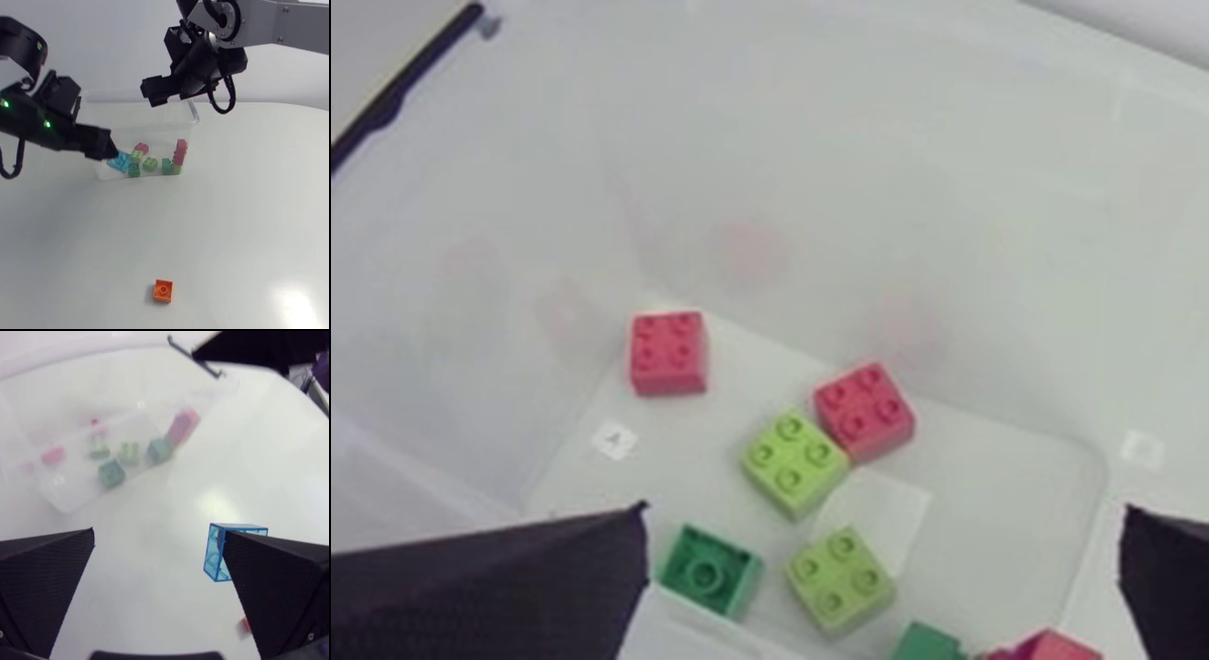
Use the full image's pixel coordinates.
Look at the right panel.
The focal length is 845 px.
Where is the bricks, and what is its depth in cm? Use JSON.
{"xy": [796, 457], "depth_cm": 33.2}
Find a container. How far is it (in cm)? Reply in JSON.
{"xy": [854, 24], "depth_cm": 24.5}
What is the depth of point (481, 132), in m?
0.264
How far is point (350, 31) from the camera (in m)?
0.548
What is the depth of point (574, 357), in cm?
35.4
